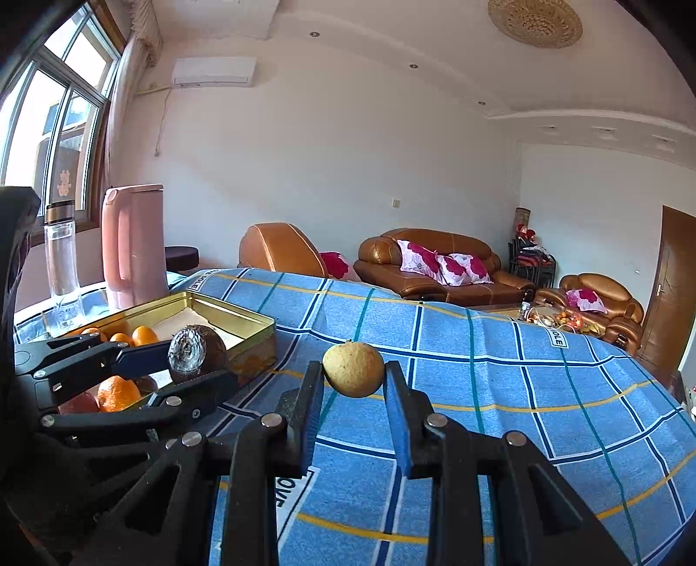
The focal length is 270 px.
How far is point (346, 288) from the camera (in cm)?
41.9
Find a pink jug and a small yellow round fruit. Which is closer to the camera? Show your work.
Pink jug: pixel (131, 211), depth: about 30.6 cm
Small yellow round fruit: pixel (353, 366), depth: about 10.9 cm
Depths: 10.9 < 30.6
Closer: small yellow round fruit
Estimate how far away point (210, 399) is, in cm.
11.4
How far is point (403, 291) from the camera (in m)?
2.077
